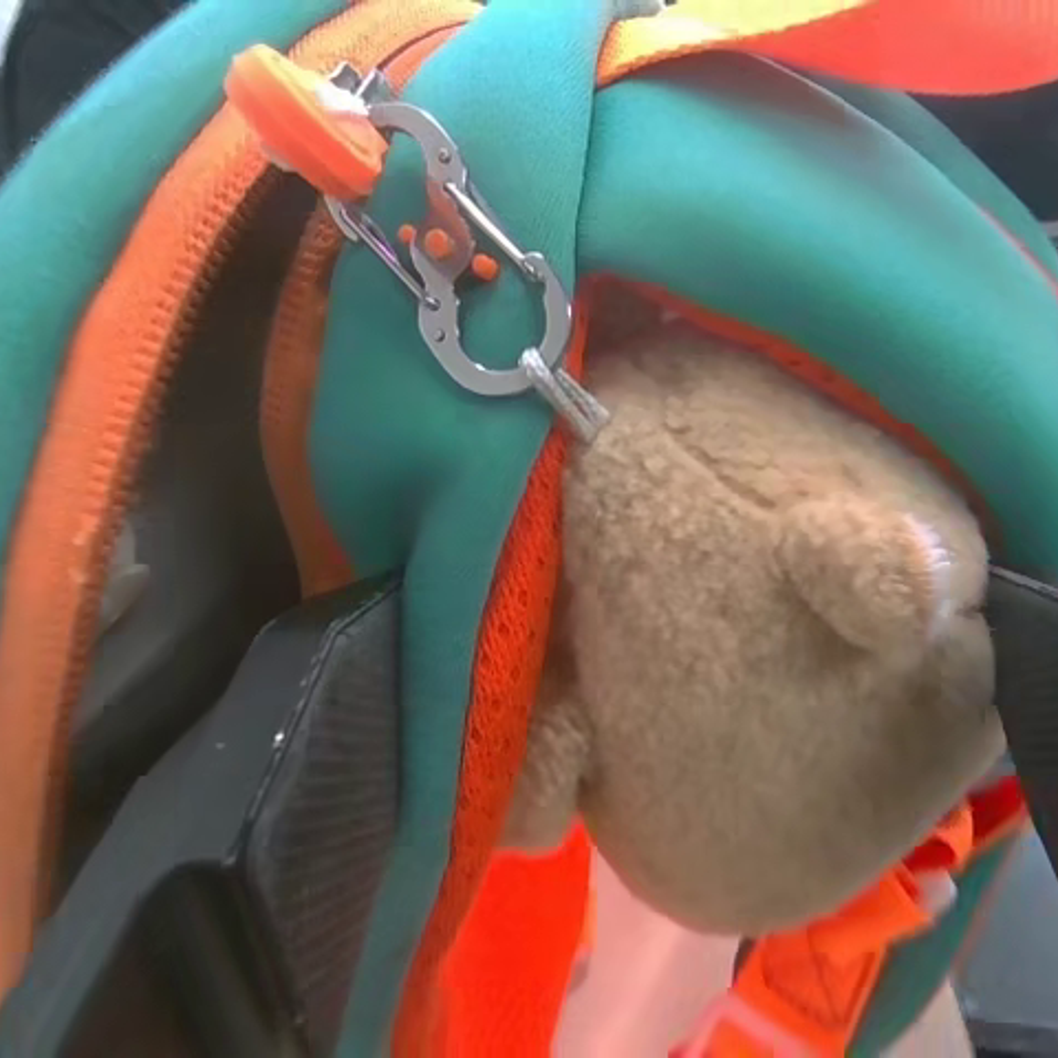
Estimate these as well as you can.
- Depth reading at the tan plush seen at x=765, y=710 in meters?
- Approximately 0.087 m.
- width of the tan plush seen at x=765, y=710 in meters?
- Best guess: 0.045 m.
